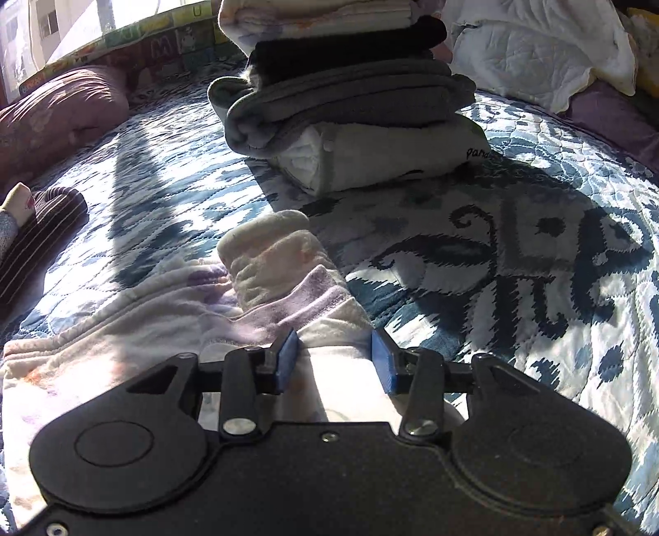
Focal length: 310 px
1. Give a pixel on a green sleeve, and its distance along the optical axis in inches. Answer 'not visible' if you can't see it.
not visible
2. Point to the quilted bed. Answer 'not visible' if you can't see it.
column 515, row 256
